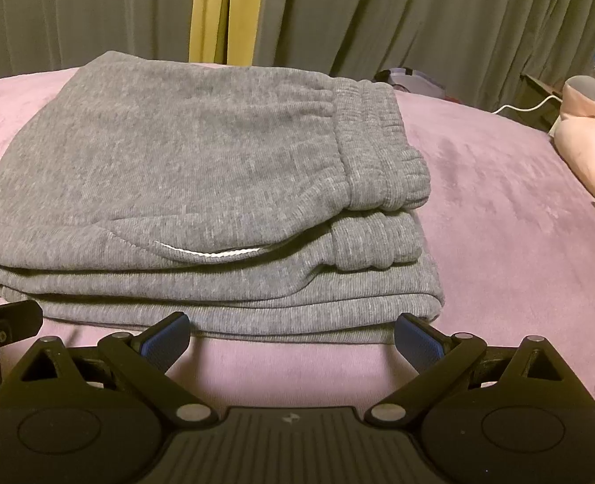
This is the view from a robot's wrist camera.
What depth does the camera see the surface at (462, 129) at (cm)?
38.7
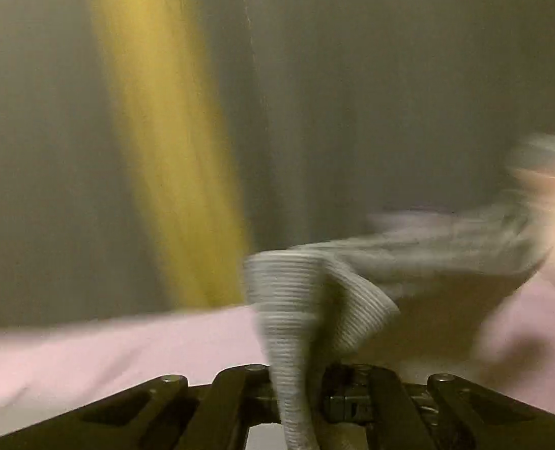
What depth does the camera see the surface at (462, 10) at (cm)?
87.0
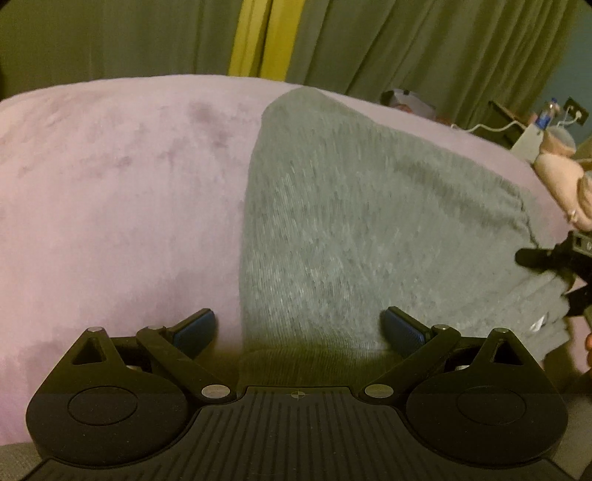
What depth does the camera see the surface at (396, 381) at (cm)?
6.5
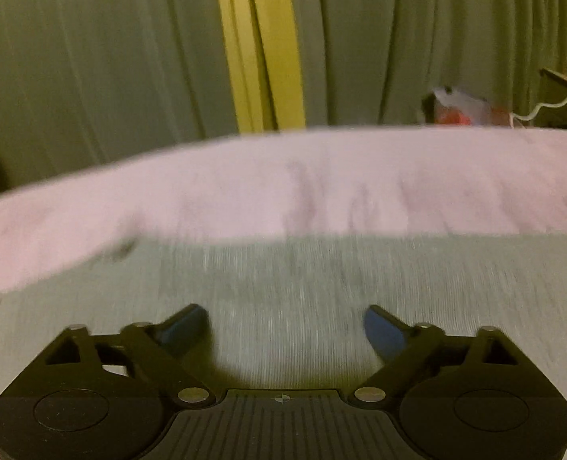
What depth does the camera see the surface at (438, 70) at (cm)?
92.7
